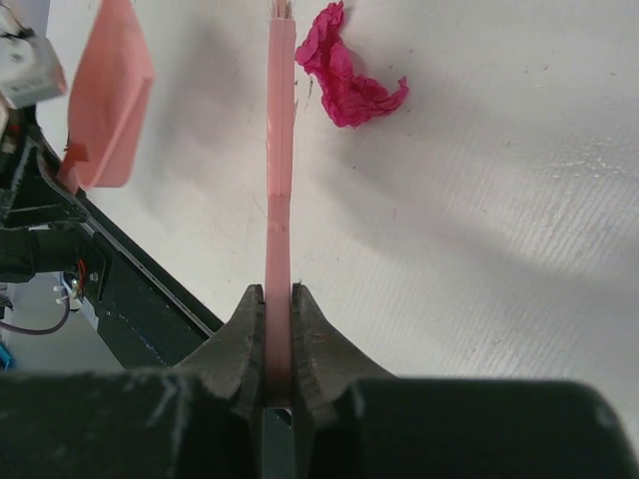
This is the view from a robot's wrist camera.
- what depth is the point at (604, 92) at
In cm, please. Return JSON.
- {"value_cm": 23}
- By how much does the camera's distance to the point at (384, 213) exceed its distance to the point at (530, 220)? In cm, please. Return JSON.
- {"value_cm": 5}
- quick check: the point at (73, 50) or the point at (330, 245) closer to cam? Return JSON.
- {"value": "point at (330, 245)"}
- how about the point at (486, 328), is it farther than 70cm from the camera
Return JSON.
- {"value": false}
